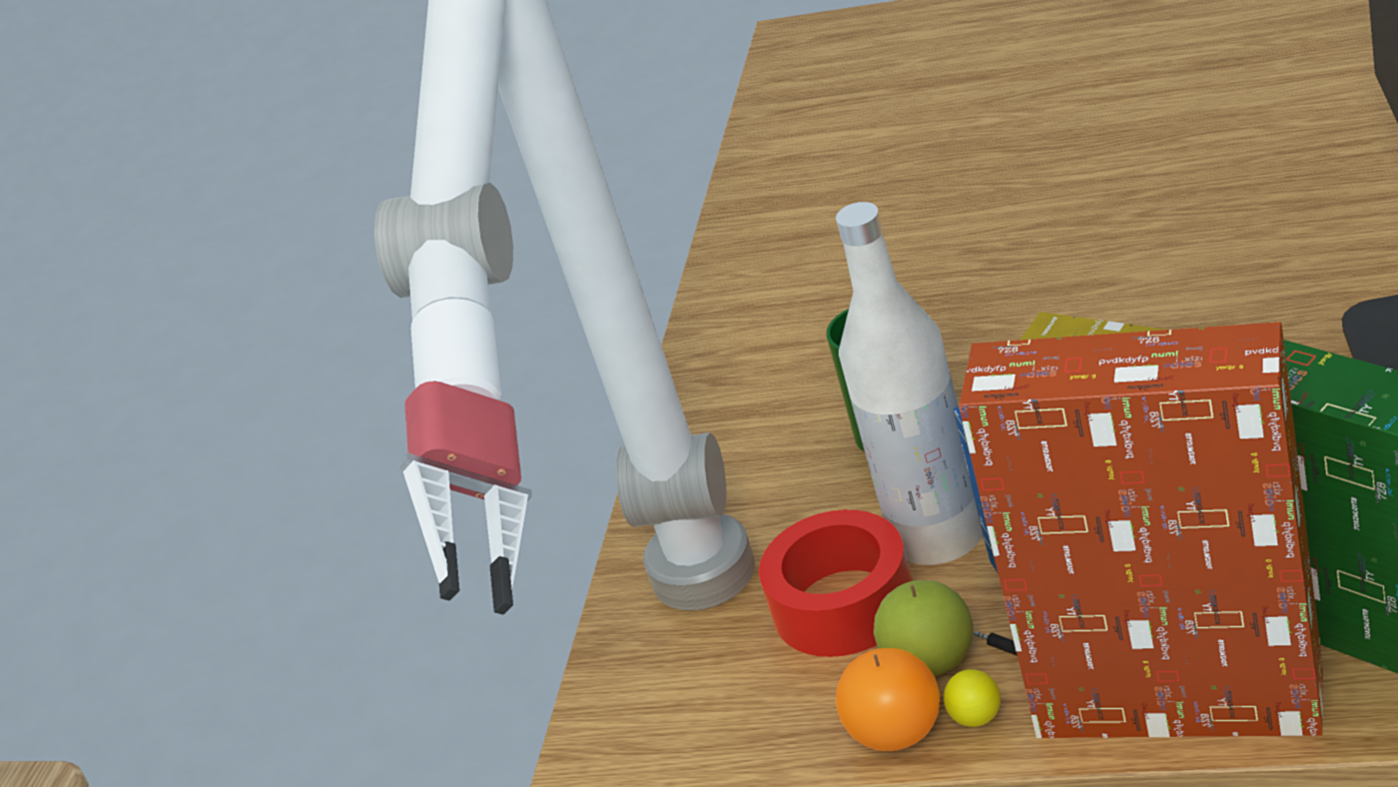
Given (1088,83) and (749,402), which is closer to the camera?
(749,402)

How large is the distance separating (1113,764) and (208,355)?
2806 millimetres

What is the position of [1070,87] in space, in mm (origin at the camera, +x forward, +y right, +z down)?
(2177, 372, -306)

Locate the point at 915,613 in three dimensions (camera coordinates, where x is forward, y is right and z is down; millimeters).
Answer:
(1541, 153, 156)

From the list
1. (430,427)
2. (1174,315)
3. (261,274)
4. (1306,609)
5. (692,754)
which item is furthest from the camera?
(261,274)

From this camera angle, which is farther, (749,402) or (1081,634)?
(749,402)

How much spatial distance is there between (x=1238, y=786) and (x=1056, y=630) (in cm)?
16.2

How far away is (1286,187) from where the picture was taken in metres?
1.95

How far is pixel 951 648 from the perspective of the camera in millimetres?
1542

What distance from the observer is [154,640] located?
3361 millimetres

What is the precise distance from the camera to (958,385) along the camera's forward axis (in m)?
1.84

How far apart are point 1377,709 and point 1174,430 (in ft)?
0.94

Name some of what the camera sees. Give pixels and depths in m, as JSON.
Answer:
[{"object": "bottle", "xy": [904, 401], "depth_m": 1.578}, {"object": "ball", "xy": [972, 698], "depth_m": 1.503}]

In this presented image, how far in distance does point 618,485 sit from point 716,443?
86 mm

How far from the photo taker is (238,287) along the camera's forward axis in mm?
4164

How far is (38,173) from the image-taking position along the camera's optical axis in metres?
4.79

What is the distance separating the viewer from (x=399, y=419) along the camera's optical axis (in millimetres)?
3668

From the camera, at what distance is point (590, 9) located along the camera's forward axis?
4.73m
